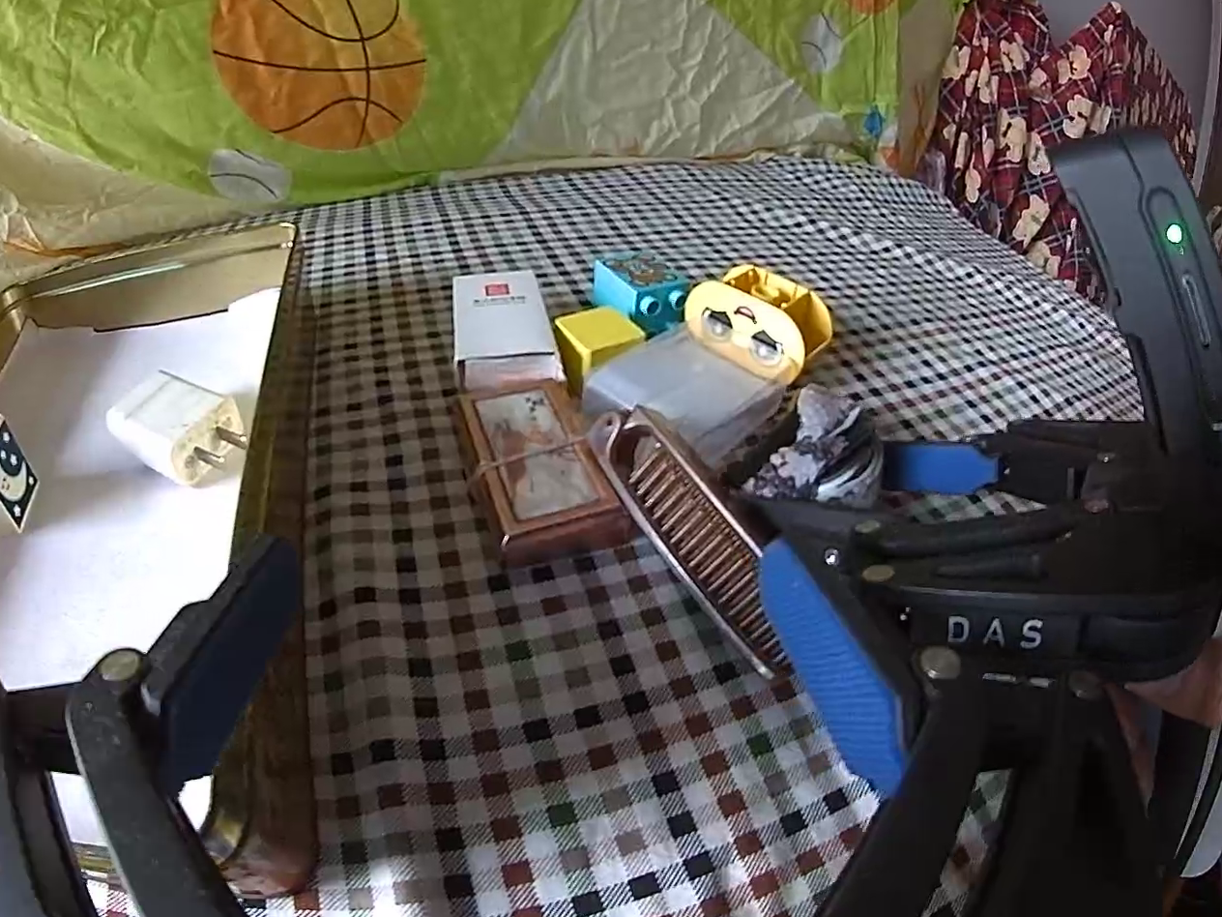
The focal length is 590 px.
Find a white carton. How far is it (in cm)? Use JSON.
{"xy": [505, 344], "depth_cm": 23.3}
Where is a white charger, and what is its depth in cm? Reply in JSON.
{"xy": [171, 423], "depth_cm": 19.1}
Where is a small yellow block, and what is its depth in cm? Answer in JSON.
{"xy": [596, 336], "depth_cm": 24.3}
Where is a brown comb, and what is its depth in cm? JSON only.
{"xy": [666, 488], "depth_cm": 17.1}
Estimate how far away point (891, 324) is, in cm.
30.0
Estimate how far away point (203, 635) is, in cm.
7.4
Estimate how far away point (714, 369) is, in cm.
22.8
